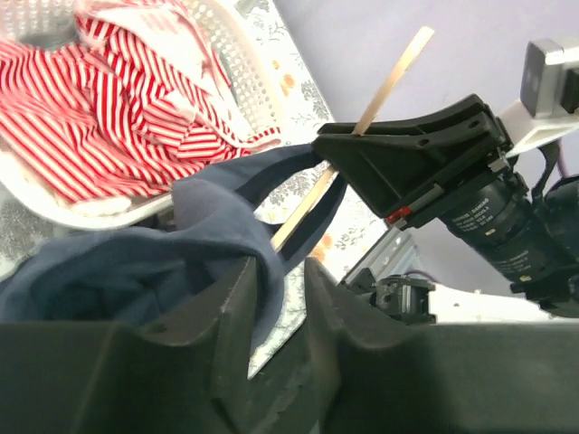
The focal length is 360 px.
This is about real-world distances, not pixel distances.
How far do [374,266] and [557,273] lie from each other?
42.3 cm

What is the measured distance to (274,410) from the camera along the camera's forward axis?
466 millimetres

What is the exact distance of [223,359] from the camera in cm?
7.4

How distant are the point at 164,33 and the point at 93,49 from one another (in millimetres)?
77

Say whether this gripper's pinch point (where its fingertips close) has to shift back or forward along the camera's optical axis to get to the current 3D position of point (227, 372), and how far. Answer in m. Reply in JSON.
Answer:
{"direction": "back", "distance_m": 0.071}

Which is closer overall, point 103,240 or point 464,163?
point 103,240

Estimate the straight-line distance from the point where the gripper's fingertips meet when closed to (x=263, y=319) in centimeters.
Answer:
4.9

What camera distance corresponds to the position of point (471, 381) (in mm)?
31

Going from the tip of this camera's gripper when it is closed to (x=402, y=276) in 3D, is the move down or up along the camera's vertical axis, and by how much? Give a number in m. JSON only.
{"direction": "down", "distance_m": 0.065}

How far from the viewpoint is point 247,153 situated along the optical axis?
46.3 centimetres

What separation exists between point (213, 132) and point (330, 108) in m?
0.416

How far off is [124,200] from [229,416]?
322 millimetres

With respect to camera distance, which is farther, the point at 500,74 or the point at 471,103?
the point at 500,74

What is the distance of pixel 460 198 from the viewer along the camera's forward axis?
0.246 m

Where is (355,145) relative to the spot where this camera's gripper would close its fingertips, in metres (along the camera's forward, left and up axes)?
(0.115, -0.055, 0.074)

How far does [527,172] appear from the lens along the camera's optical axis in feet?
1.998

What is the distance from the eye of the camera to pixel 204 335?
0.215ft

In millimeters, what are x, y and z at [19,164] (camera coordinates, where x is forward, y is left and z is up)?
(315, 236, 50)

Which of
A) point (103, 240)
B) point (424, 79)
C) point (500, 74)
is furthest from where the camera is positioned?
point (424, 79)

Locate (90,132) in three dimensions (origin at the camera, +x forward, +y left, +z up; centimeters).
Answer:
(35.7, 19.5, 8.9)

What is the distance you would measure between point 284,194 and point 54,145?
335mm

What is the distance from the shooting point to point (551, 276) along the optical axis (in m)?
0.278

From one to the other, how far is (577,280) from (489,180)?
12.5 cm

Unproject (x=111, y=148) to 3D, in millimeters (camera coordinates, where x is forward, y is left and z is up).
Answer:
(370, 179, 75)

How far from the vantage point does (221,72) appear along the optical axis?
0.467m

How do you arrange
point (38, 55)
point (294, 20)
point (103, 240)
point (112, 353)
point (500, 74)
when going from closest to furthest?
point (112, 353) → point (103, 240) → point (38, 55) → point (500, 74) → point (294, 20)

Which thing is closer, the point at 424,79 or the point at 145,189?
the point at 145,189
